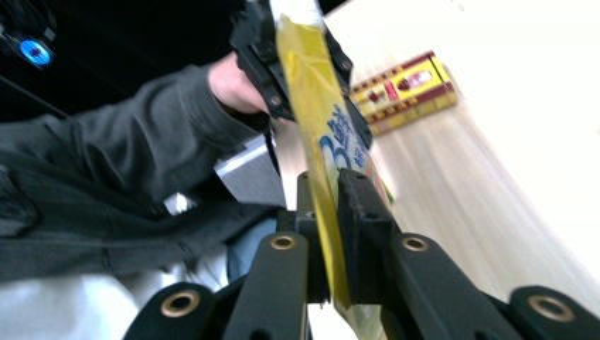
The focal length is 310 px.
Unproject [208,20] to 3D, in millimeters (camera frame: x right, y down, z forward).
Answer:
(-301, -493, 1011)

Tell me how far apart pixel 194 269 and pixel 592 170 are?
428 mm

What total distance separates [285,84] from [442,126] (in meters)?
0.158

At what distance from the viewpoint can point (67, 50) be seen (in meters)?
1.009

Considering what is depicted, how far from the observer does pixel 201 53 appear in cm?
109.4

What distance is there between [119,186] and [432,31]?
0.435m

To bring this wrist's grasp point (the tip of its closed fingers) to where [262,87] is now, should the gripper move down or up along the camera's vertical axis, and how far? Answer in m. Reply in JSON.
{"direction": "up", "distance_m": 0.067}

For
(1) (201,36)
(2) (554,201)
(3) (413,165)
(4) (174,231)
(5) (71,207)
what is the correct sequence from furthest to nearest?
(1) (201,36) > (4) (174,231) > (5) (71,207) > (3) (413,165) > (2) (554,201)

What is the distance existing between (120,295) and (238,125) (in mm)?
226

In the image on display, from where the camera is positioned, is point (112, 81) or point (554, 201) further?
point (112, 81)

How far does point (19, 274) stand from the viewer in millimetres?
296

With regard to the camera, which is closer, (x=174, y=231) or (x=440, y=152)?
(x=440, y=152)

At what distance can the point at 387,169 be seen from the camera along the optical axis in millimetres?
295

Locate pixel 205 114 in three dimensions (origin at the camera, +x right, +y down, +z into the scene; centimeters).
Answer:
(-10.2, -6.1, 33.5)

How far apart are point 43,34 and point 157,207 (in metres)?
0.876

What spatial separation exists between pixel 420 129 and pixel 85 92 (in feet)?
4.002

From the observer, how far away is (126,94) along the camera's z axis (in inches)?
46.23

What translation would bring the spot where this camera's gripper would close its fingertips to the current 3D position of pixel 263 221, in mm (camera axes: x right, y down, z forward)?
(-64, 72, 357)

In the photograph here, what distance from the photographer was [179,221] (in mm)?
463

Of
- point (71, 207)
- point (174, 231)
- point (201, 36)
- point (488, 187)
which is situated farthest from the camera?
point (201, 36)

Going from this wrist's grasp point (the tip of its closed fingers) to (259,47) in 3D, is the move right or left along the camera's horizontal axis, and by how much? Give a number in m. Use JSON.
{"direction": "left", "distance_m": 0.039}

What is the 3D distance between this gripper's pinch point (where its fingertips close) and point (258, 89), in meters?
0.146

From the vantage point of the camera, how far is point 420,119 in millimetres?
301

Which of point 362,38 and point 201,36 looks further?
point 201,36

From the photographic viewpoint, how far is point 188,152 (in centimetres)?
37.4

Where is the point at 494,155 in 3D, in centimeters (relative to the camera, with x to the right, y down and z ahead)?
(15.9, -1.2, 25.0)

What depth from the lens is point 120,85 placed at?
114.6cm
